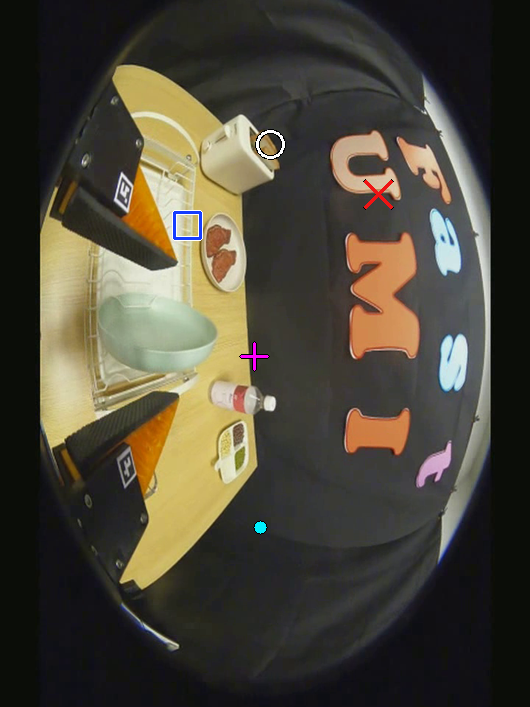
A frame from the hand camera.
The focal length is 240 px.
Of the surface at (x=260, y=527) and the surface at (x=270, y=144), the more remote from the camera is the surface at (x=260, y=527).
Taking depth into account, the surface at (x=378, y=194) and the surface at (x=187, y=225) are 61.1 centimetres apart.
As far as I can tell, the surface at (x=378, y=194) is 51.2 centimetres from the camera.
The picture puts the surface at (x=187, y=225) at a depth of 41.7 centimetres.
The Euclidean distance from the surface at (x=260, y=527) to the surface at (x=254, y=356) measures 73.2 centimetres.
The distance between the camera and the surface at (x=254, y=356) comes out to 75.6 centimetres.
